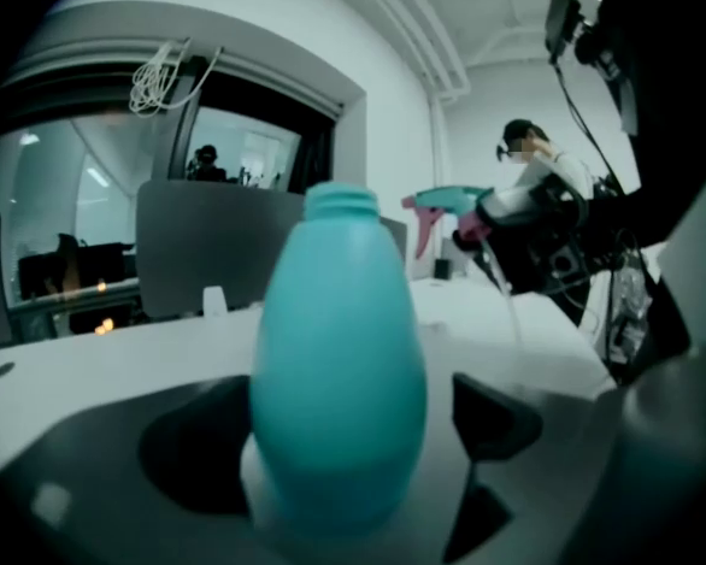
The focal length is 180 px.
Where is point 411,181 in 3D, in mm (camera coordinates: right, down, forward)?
(404, -710, 1146)

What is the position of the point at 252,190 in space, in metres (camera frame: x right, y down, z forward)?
(-0.196, -0.180, 0.309)

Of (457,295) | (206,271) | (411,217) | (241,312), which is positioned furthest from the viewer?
(411,217)

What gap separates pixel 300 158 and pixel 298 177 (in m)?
0.128

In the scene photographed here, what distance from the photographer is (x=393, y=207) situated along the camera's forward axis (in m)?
0.979

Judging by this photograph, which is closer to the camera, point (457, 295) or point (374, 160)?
point (457, 295)

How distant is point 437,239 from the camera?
1605mm

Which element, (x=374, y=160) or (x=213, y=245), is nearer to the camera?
(x=213, y=245)

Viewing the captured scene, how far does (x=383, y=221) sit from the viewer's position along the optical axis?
1.946 feet

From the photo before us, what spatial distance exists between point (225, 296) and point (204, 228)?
132 mm

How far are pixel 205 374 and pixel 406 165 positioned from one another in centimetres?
137.4

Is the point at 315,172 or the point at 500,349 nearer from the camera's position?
the point at 500,349

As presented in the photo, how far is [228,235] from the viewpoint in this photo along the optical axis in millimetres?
294

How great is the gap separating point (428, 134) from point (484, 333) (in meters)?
1.951

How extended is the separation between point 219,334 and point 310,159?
1075mm

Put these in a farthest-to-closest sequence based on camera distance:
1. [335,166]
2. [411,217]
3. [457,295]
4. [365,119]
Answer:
[411,217]
[335,166]
[365,119]
[457,295]

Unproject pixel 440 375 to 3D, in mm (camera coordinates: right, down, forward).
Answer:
(91, 97, 165)

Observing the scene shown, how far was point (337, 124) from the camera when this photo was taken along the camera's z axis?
2.822 ft

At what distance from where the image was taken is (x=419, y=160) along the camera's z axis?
1249 millimetres

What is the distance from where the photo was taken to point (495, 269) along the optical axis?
0.125 metres

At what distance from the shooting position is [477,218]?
0.122m

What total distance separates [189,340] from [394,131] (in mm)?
1347

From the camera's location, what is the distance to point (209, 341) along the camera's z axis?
20.9 centimetres
